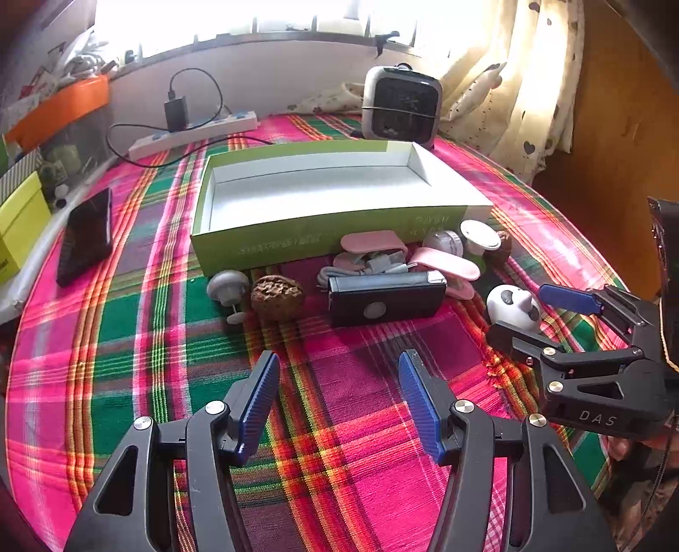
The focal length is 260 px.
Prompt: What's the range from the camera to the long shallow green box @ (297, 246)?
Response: roughly 17cm

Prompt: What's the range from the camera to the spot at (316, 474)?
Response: roughly 9cm

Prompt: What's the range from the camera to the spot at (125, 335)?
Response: roughly 13cm

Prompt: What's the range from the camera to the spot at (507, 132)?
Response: roughly 63cm

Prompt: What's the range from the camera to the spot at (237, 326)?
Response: roughly 14cm

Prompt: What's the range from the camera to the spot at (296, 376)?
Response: roughly 13cm

